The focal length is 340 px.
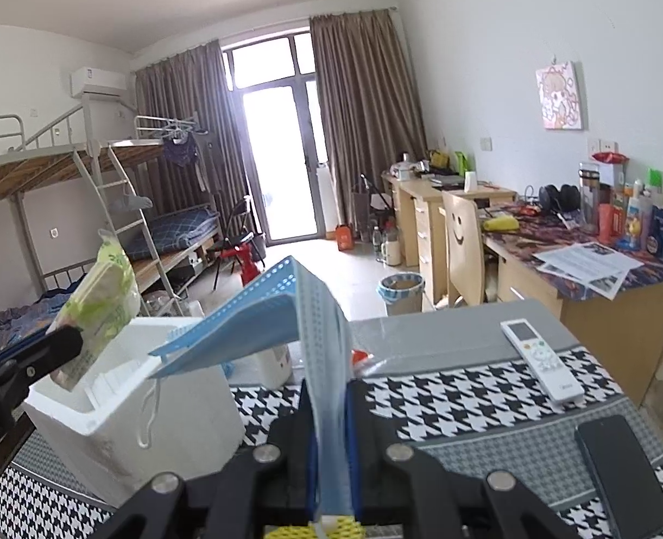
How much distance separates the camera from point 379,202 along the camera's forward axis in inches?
127.41

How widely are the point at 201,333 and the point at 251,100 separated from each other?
420.5 centimetres

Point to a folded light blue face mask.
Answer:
[298,324]

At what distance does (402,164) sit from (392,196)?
335 millimetres

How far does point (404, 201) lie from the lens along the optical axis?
8.604ft

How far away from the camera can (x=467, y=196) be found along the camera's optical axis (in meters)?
1.689

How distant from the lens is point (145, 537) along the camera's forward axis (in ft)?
0.136

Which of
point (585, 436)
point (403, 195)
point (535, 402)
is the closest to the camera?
point (585, 436)

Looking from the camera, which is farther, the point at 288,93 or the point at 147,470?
the point at 288,93

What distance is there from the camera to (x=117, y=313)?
0.538ft

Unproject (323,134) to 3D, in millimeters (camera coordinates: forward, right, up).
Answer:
(3606, -86, 1552)

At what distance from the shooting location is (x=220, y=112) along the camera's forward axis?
349.6 cm

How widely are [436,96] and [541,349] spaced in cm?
307.8

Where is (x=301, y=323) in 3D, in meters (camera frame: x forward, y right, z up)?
(0.107, -0.010, -0.017)

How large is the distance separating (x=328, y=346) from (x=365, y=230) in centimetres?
341.2

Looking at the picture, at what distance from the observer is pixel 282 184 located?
3991 millimetres

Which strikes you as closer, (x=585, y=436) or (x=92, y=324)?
(x=92, y=324)

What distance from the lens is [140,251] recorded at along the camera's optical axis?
9.491 feet
